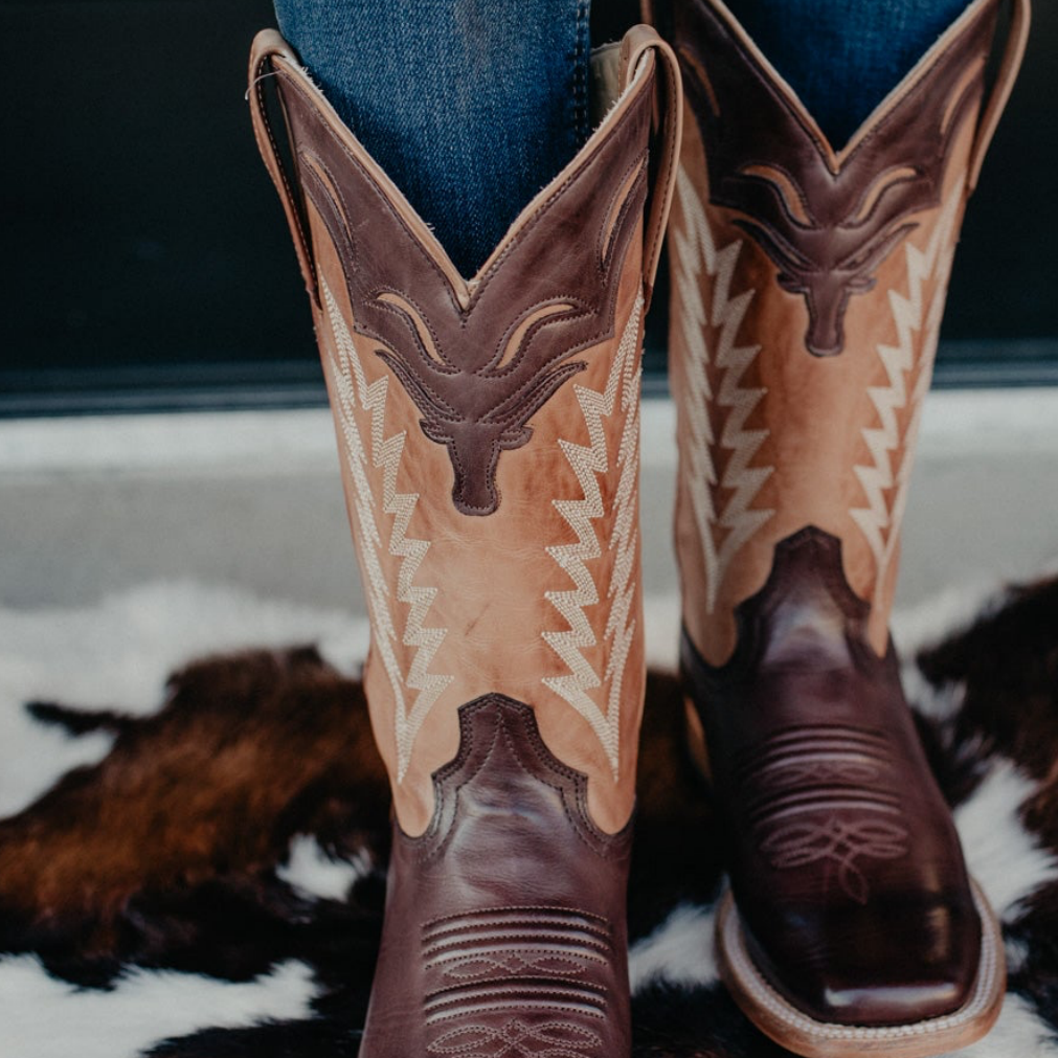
How far does the camera sit from the brown leather boot @ <491, 700>, in m? Just the number. Answer: 0.619
From the camera, how far is the boot sole @ <850, 1034>, in m? Just the number. Answer: 0.639
Need depth of the boot pull strap @ <663, 135> from the camera. Measure in m. Just the number. Answer: 0.588
How far away from the viewer does the boot shaft @ <491, 431> sit, in m? Just the number. Answer: 0.577
Need depth of the surface at <387, 496> from the camera. Measure in m. Just the number. Answer: 0.600
How far away does the surface at <420, 1043> sit from the point where this was shot, in m? Just the number. Answer: 0.607
